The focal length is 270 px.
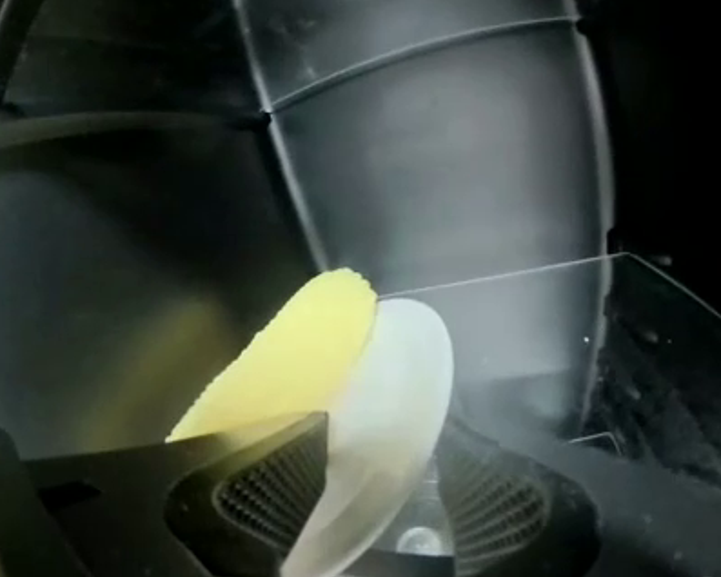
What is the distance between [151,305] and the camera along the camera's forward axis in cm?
13.2

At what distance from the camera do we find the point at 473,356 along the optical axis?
291mm

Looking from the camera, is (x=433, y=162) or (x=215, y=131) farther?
(x=433, y=162)

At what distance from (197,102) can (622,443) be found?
20.23 inches

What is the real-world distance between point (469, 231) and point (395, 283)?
0.089 meters

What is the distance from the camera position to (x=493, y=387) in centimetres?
30.4

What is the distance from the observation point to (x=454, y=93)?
0.190 metres

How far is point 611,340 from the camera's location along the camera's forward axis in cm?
22.2

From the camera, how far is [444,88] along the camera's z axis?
190mm

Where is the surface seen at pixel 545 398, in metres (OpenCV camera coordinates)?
(0.235, 0.143, 0.294)

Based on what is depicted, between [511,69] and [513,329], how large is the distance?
0.248 m

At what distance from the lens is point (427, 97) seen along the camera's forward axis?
0.196 m

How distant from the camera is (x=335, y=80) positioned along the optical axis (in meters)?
0.206

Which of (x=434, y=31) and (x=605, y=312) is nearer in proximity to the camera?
(x=434, y=31)

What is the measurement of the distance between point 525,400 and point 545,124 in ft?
1.028

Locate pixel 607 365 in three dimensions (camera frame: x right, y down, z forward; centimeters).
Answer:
(27.2, 8.7, 23.1)
